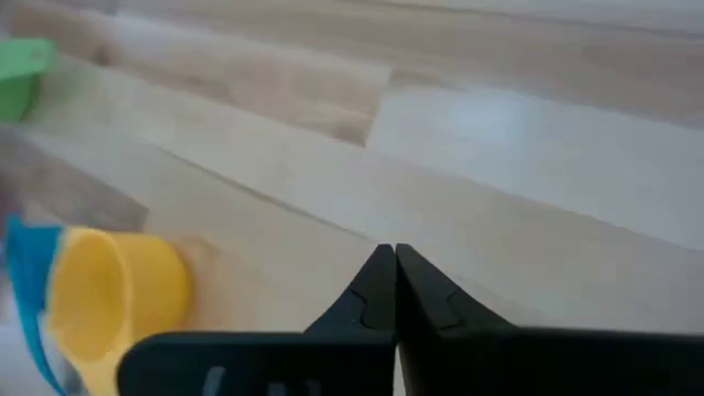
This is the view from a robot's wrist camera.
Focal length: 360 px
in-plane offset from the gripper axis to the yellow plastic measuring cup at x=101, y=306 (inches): left: 6.6 and down: 3.2
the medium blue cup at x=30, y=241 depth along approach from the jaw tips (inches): 5.7
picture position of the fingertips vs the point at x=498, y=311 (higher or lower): higher
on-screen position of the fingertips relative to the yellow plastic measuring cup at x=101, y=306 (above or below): above
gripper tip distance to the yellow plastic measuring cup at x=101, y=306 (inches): 8.0
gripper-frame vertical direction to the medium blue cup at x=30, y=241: down
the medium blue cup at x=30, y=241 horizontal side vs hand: left
